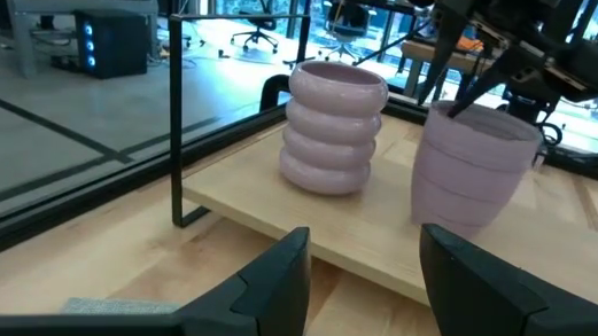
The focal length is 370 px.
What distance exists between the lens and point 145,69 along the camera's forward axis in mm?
3074

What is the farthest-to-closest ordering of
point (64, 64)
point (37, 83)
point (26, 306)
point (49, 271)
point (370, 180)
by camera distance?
point (64, 64) > point (37, 83) > point (370, 180) > point (49, 271) > point (26, 306)

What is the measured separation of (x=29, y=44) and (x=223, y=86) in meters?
1.260

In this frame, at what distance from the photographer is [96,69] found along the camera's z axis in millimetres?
2766

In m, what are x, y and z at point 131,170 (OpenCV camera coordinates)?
(-0.166, 0.003, 0.386)

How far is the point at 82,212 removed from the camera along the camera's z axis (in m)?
0.339

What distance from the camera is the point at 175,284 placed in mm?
284

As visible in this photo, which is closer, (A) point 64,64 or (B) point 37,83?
(B) point 37,83

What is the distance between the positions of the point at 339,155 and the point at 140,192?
0.206 metres

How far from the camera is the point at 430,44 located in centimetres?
181.9

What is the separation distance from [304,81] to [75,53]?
3.193 metres

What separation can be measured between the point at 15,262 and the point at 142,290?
0.095 m

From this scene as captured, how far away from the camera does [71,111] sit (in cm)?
231.9

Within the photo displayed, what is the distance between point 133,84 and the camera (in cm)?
288.1

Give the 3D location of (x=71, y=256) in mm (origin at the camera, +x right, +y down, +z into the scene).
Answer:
(-172, 68, 295)

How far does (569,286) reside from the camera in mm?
274

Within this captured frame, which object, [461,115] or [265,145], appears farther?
[265,145]

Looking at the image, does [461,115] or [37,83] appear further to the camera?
[37,83]

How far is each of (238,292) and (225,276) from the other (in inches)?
9.66

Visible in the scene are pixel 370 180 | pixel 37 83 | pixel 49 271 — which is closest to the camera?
pixel 49 271

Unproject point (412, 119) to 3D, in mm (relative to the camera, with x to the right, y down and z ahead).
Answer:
(230, -97, 735)

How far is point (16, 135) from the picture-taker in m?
1.981

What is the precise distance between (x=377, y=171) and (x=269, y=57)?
3.562 m
